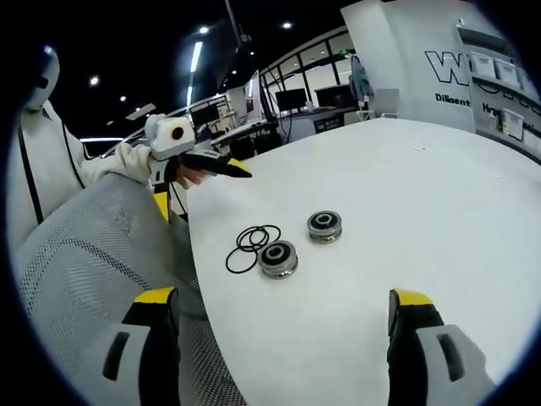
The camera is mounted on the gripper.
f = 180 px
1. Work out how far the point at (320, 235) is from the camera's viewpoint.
about 19.7 centimeters
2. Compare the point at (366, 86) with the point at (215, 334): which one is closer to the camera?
the point at (215, 334)
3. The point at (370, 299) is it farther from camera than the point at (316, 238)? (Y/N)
N
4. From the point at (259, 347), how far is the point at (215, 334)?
about 4.5 centimeters
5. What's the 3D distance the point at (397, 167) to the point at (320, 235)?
about 25.4 centimeters
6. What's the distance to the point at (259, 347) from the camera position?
about 11.4 centimeters
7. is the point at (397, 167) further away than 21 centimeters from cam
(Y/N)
Y
